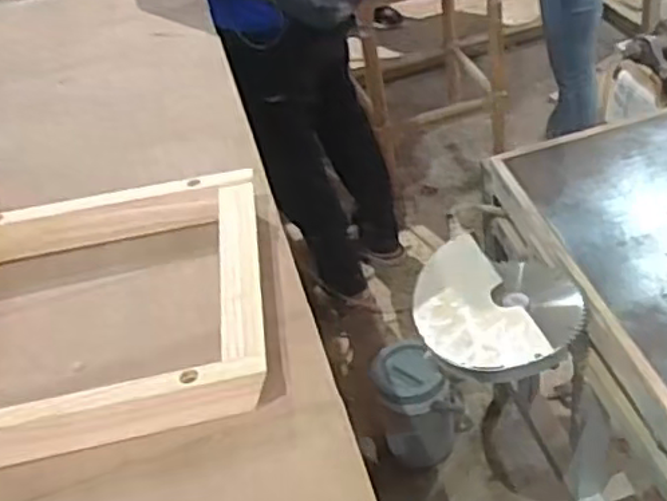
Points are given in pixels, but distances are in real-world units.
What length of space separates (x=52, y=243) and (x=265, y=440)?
381mm

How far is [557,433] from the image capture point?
1.551 m

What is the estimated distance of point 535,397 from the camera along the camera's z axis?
1578 millimetres

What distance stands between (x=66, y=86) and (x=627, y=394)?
87.6 cm

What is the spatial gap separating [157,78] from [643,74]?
98.3 centimetres

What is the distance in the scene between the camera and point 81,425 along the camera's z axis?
2.162 feet

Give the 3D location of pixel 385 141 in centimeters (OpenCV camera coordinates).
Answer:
(18.7, -34.8, 258.3)

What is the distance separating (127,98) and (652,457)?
86.0 centimetres

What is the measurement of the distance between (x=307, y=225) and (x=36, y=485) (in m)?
1.344

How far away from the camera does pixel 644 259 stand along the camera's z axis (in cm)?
111.7

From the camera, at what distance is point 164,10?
1.348 meters

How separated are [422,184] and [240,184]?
1897 millimetres

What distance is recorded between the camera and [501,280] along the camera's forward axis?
1117 millimetres

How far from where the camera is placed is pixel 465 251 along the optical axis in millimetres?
1141

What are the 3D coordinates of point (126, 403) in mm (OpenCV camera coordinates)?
(-160, 127, 652)

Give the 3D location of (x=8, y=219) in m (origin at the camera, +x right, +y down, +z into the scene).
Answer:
(-0.320, -0.025, 0.876)

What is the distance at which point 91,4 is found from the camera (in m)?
1.384

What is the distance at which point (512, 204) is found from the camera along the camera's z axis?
51.46 inches
